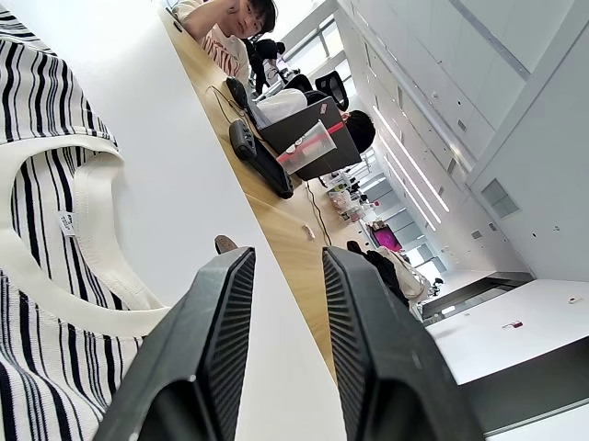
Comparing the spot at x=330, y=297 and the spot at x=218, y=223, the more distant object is the spot at x=218, y=223.
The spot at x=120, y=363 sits 6 inches from the camera.
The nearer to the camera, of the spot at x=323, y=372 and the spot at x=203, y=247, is the spot at x=203, y=247.
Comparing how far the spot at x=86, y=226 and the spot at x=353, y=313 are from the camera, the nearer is the spot at x=353, y=313.
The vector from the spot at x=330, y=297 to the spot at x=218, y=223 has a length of 11 inches.
